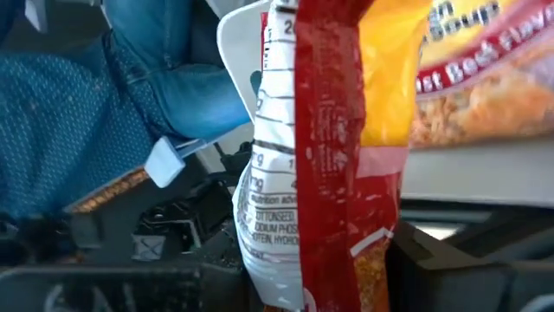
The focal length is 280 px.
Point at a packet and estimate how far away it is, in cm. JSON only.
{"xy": [316, 198], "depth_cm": 5.8}
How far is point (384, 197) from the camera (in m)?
0.063
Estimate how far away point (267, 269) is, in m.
0.061
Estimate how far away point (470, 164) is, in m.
0.151
